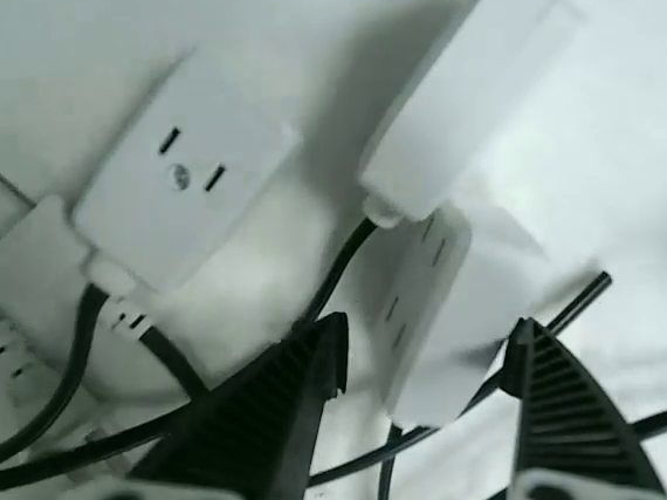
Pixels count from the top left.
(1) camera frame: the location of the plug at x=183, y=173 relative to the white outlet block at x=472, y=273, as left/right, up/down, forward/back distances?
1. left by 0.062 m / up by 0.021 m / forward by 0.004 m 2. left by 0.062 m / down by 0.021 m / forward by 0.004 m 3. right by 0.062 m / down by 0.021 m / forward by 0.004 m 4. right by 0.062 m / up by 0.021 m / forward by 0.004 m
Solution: 1. left by 0.062 m / up by 0.021 m / forward by 0.004 m
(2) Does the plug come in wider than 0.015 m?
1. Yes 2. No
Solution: 1. Yes
